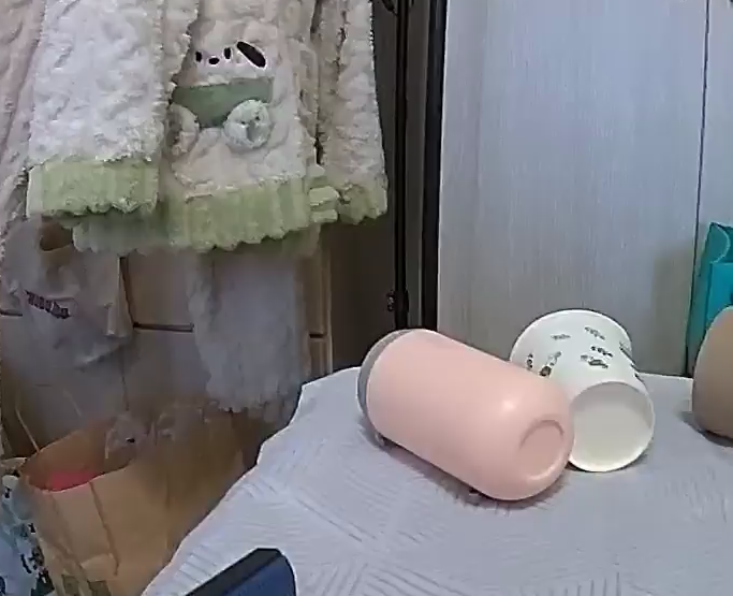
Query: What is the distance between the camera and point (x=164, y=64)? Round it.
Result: 67 centimeters
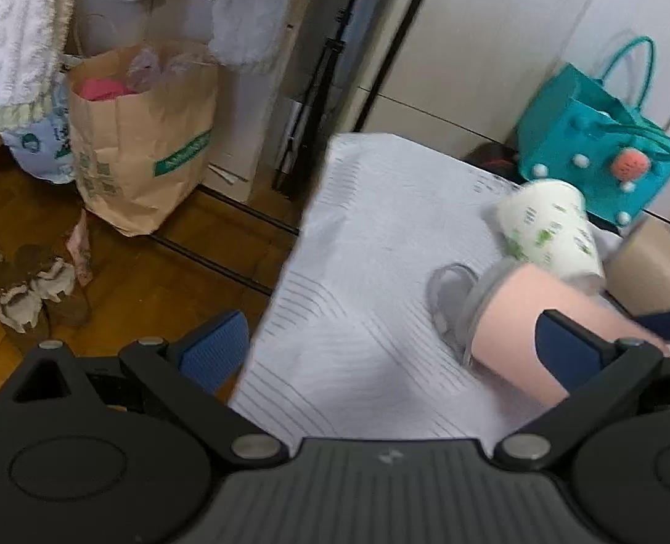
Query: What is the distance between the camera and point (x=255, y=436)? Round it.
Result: 7 centimeters
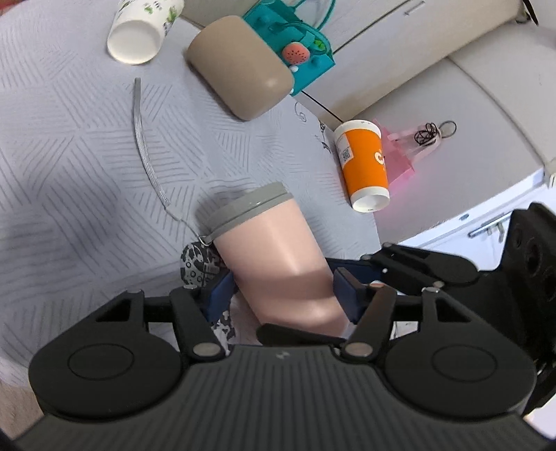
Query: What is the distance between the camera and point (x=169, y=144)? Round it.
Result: 19 centimeters
